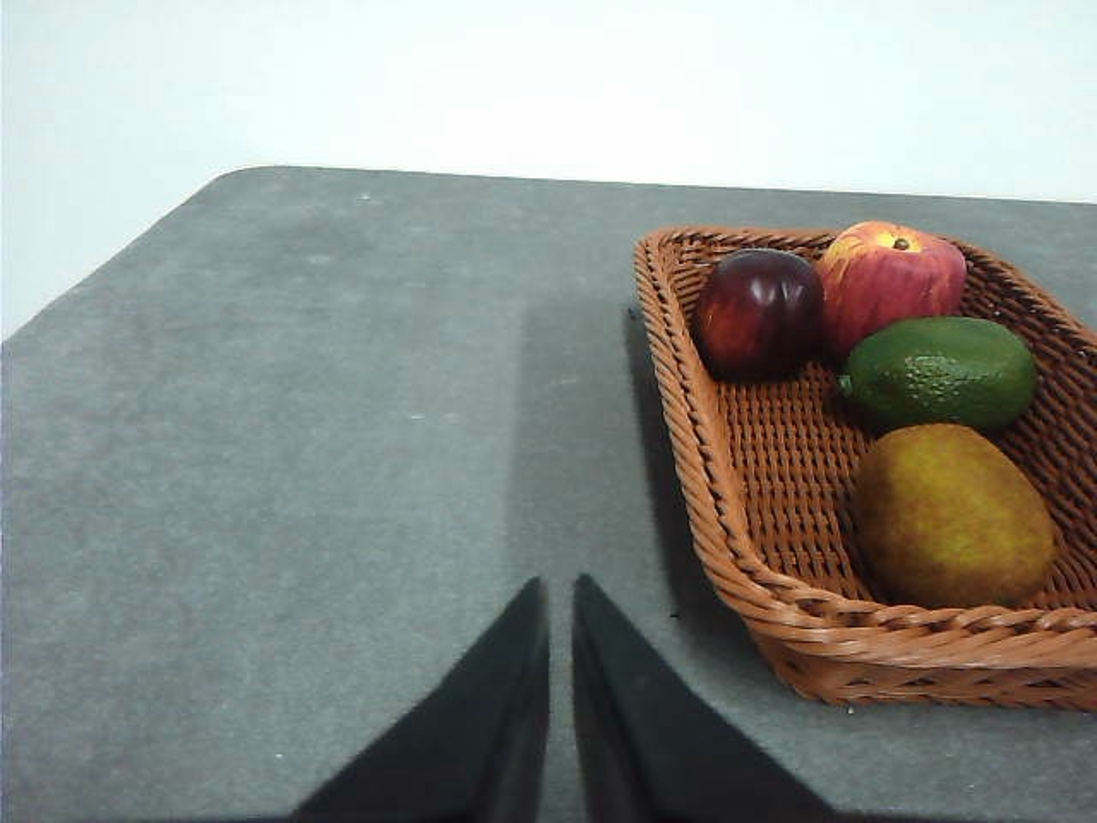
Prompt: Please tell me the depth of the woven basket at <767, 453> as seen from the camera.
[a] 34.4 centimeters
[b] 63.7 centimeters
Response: a

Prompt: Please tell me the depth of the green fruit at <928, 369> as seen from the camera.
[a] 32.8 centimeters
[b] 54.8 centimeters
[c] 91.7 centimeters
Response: a

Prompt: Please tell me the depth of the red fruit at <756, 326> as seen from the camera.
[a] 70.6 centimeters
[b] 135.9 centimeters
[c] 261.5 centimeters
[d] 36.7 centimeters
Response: d

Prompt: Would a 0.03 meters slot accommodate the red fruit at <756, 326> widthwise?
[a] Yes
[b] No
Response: b

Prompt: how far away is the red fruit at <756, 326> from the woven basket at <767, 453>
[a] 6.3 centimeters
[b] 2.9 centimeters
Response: a

